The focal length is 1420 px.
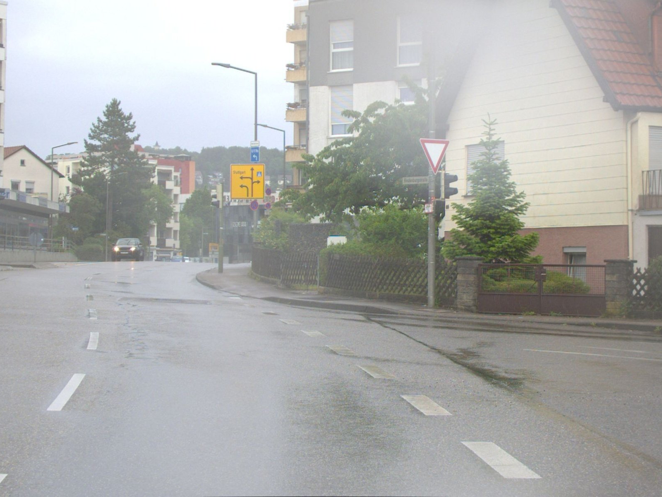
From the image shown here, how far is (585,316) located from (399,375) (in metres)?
13.0

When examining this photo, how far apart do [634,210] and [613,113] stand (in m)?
2.27

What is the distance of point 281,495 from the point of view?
833 cm

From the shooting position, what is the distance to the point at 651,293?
1201 inches

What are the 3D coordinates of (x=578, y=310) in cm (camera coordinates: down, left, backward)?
(120, -479, -2754)

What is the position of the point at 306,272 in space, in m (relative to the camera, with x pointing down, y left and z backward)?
(0.61, 0.62, -36.24)

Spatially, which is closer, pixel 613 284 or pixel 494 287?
pixel 494 287

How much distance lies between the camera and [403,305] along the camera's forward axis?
29258mm

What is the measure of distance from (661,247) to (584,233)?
2281 millimetres

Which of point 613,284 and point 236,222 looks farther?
point 236,222

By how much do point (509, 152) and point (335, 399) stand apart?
2247 centimetres

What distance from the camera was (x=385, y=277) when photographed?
104 feet

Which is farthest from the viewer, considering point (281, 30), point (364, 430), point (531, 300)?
point (281, 30)

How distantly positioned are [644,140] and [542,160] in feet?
11.5

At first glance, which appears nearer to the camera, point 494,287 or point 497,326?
point 497,326

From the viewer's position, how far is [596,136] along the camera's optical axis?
105 feet

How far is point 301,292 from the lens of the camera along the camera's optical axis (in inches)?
1375

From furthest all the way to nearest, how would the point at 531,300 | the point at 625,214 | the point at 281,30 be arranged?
the point at 281,30
the point at 625,214
the point at 531,300

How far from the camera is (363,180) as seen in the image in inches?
1566

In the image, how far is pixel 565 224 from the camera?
108 feet

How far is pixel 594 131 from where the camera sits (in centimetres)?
3197

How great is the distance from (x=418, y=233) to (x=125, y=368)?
19.4 meters

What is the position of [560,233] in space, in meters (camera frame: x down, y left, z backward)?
(-0.35, -5.32, -33.05)
